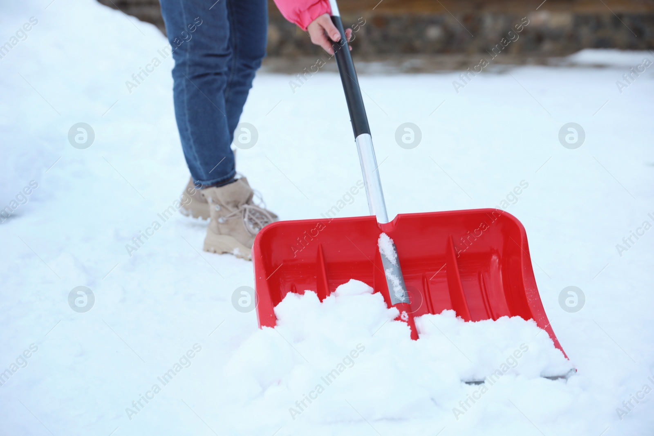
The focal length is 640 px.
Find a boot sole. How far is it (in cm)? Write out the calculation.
Pixel: (225, 246)
Opposite edges: (204, 238), (251, 253)
Apparent size = sqrt((251 - 204)**2 + (253 - 238)**2) = 49 px
Real size ~ 10.7 cm
Distance from the camera = focal length * real size / apparent size = 640 * 10.7 / 49 = 139.8 cm
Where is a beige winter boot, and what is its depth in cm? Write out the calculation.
Pixel: (234, 219)
Opposite edges: (232, 253), (237, 179)
Apparent size = sqrt((237 - 232)**2 + (253 - 179)**2) = 74 px
Real size ~ 16.2 cm
Distance from the camera = focal length * real size / apparent size = 640 * 16.2 / 74 = 140.1 cm
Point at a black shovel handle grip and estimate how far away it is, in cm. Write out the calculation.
Pixel: (350, 82)
Opposite edges: (333, 16), (361, 133)
Apparent size = sqrt((361 - 333)**2 + (133 - 16)**2) = 120 px
Real size ~ 23.5 cm
Distance from the camera = focal length * real size / apparent size = 640 * 23.5 / 120 = 125.3 cm
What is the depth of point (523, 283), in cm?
109.9
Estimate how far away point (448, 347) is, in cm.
102.2
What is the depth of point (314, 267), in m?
1.16
